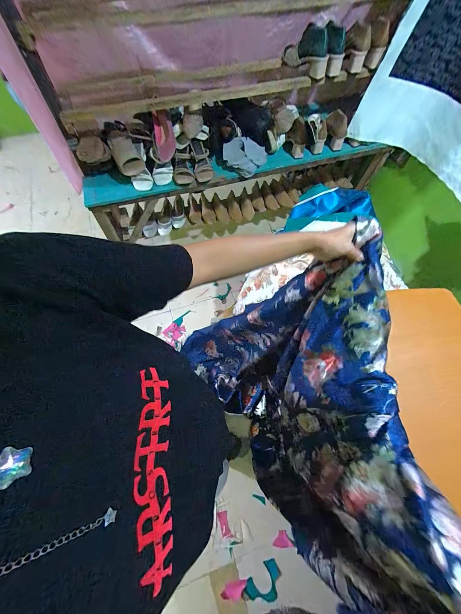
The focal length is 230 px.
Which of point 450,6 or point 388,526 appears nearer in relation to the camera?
point 388,526

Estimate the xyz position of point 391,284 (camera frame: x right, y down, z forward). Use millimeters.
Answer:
(565, -80, 820)

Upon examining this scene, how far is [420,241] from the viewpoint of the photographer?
4.608 feet

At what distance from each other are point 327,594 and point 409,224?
181.0 cm

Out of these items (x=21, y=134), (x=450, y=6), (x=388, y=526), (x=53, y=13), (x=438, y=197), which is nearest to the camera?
(x=388, y=526)

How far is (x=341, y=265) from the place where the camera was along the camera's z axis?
0.461m

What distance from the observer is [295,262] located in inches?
33.50

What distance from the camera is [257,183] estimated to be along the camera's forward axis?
1462mm

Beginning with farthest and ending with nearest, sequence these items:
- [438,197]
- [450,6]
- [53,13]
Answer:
[438,197]
[450,6]
[53,13]

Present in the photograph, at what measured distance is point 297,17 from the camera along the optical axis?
0.857 meters

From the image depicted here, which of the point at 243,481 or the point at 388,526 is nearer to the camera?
the point at 388,526

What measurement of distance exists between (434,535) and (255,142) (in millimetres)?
1271

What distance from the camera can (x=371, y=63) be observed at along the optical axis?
89.2 cm

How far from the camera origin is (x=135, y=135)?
975mm

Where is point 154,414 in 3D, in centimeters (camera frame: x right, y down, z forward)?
(-6.8, 9.6, 20.9)

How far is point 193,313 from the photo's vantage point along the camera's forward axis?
4.739 feet

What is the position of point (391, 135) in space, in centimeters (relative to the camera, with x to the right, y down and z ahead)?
(73.5, -78.4, 106.8)

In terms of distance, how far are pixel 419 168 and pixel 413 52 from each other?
1.588 feet

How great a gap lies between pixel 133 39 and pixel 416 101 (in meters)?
1.097

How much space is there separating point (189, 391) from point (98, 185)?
106.4 centimetres

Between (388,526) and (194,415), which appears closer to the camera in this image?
(388,526)

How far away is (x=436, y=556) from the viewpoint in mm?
315

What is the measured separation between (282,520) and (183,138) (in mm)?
1737
